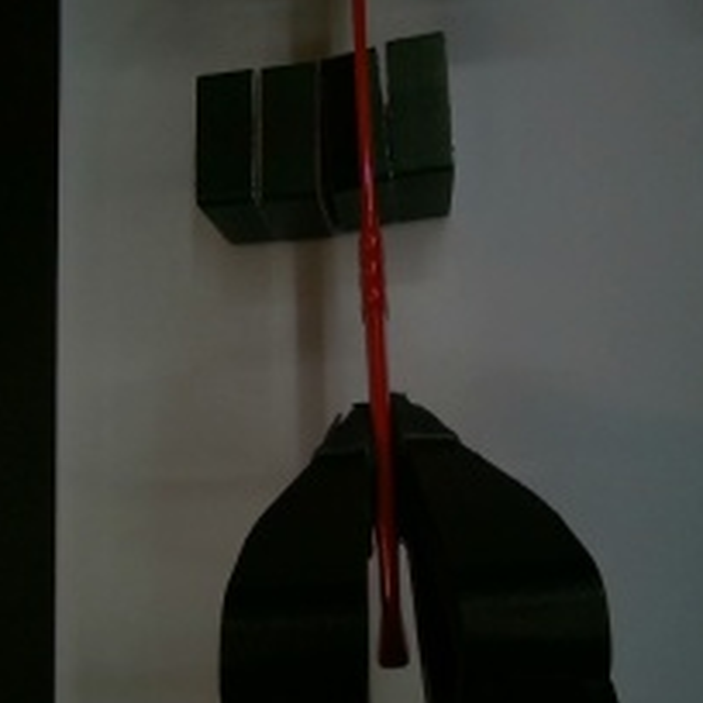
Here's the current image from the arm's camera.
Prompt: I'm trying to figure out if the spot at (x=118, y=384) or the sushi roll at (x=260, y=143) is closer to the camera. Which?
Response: sushi roll at (x=260, y=143)

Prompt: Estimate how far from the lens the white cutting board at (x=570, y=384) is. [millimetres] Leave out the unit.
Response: 177

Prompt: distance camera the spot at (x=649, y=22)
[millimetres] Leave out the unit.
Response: 184

